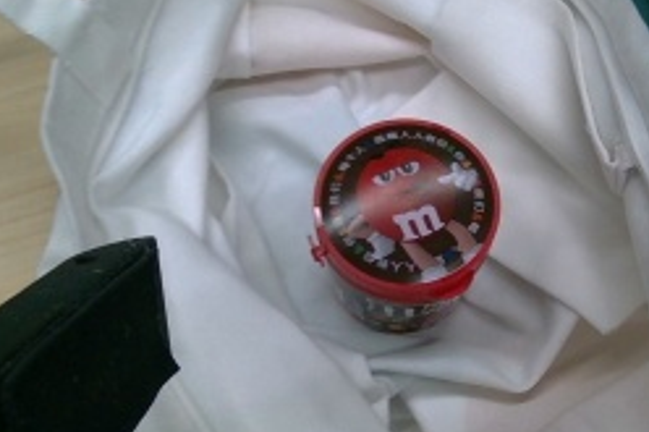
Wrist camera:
Query: What's the actual width across the round red candy tin? Measure in m. Roughly is fine.
Result: 0.06 m
